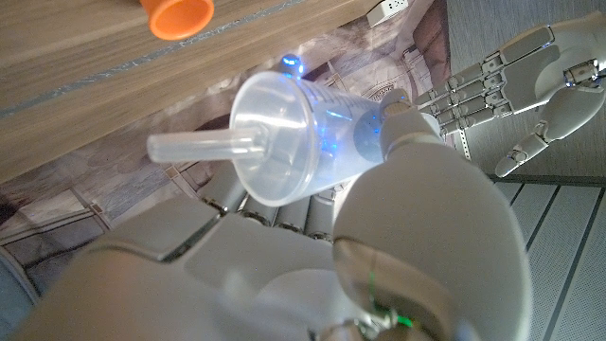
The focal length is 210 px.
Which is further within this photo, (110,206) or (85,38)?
(110,206)

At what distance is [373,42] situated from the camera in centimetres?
81.7

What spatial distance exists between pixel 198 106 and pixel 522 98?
0.644 meters

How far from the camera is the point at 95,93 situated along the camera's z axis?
30.1cm

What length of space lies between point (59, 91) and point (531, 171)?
265.3 cm

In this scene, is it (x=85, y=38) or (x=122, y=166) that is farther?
(x=122, y=166)

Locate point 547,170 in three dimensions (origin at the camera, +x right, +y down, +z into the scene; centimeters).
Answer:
(191.0, -5.7, 166.4)

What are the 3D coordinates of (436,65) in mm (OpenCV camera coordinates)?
(590, -468, 950)

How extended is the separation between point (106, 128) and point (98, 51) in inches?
11.09

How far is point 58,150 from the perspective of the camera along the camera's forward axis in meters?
0.408

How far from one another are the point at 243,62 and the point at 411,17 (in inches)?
29.90

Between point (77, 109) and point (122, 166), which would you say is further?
point (122, 166)

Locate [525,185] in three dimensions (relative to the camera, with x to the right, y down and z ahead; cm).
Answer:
(186.3, 5.7, 178.4)

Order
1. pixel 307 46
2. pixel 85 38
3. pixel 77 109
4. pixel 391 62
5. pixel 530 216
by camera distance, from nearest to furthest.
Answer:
1. pixel 85 38
2. pixel 77 109
3. pixel 307 46
4. pixel 391 62
5. pixel 530 216

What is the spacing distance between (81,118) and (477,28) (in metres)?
2.280

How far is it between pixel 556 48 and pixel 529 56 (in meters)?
0.023

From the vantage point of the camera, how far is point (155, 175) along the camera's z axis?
1.682ft

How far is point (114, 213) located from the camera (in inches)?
19.86

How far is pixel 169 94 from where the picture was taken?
45.7 cm

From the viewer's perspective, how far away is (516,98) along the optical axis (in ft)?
0.966

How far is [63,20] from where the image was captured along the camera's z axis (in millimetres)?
178

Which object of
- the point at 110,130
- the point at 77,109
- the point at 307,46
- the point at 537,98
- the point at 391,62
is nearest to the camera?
the point at 537,98

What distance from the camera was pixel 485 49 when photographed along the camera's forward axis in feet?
5.278
